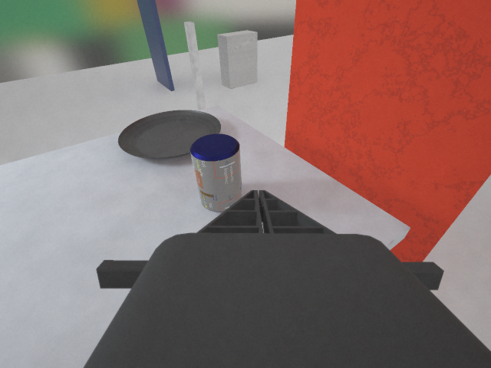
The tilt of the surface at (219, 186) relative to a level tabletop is 90 deg.
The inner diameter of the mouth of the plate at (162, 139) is 238 millimeters.
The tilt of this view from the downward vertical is 50 deg.
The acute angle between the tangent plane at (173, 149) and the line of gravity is 90 deg.
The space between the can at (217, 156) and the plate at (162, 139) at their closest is 98 millimeters.
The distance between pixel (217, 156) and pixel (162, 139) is 312 millimeters.
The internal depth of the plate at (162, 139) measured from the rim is 20 millimeters.
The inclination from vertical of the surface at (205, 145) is 90 deg.
